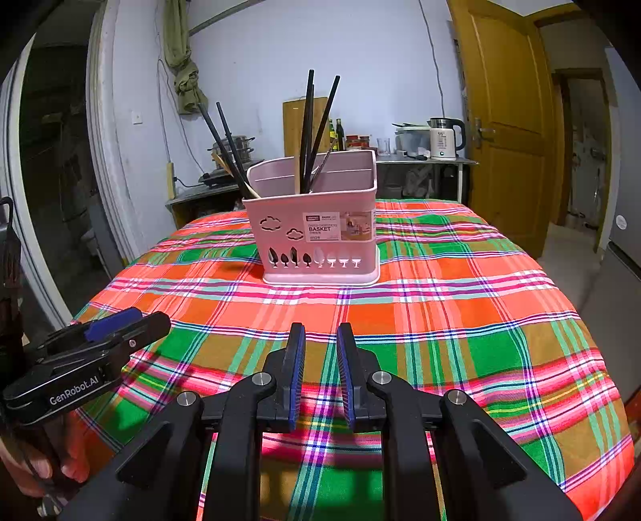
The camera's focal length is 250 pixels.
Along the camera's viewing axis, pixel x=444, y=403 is 2.5 inches out.
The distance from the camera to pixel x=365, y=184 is 10.3 inches.
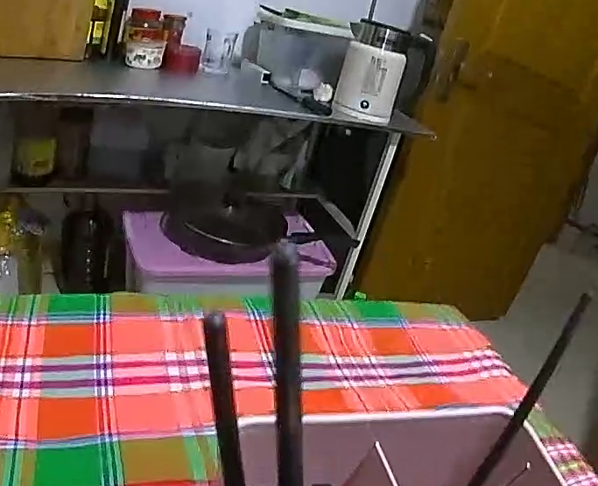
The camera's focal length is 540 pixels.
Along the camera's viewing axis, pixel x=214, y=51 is 55.9 inches out.
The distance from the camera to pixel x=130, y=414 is 13.6 inches.
